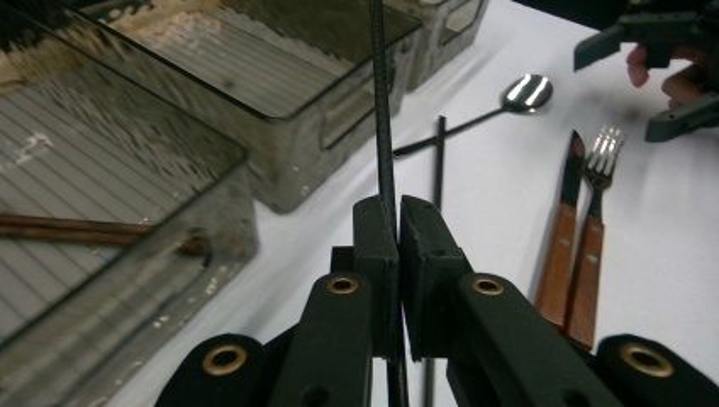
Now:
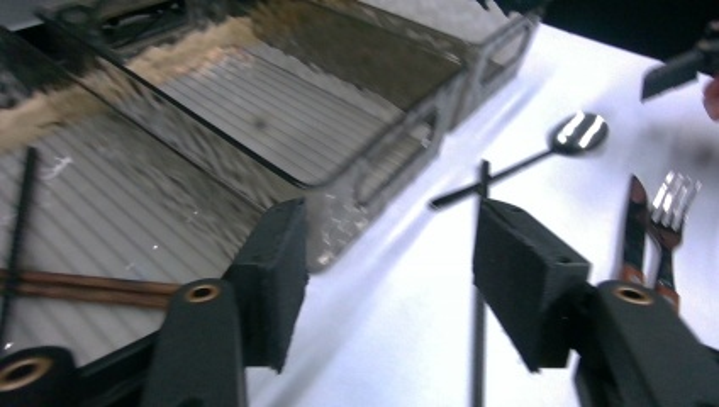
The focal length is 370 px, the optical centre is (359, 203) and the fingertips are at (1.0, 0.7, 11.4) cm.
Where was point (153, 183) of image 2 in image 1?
[125, 134]
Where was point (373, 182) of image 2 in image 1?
[337, 131]
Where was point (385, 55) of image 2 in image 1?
[347, 16]
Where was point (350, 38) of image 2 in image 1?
[313, 1]
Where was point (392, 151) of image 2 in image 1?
[354, 107]
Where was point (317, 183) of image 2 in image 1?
[283, 117]
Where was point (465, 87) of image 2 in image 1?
[422, 47]
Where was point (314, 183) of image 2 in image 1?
[280, 117]
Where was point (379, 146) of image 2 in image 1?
[339, 91]
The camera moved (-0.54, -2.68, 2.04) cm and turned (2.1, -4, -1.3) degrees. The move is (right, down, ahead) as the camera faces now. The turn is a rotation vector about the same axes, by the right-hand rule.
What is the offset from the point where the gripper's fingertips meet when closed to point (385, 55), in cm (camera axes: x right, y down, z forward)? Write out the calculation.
In image 1: (347, 16)
Lens distortion: small
Corrected for the turn = (347, 16) rotated by (-2.1, 4, 1.3) degrees = (377, 33)
Disparity in y = 33 − 55 = -22 px
Pixels from centre = 33 − 203 = -170 px
Depth = (focal length × move down − pixels from centre × move ahead) / disparity = (370 × (-2.68) − (-170) × 2.04) / (-22) = (-991.6 − (-346.8)) / (-22) = -644.8 / (-22) = 29.3 cm
Right of the camera ≈ 2.1 cm
Down from the camera ≈ -11.9 cm
From the fingertips = (right, down, depth) − fingertips = (2.1, -11.9, 29.3) − (1.0, 0.7, 11.4) = (1.1, -12.6, 17.9) cm
Is that point where the fingertips would close? no
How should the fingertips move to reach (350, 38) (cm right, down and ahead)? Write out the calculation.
In image 1: (313, 1)
Lens distortion: small, but the point shifts too little to triangulate reliably
Estimated depth ≈ 29.7 cm
Right of the camera ≈ -0.8 cm
Down from the camera ≈ -13.4 cm
From the fingertips = (right, down, depth) − fingertips = (-0.8, -13.4, 29.7) − (1.0, 0.7, 11.4) = (-1.8, -14.1, 18.3) cm
Is that point where the fingertips would close? no
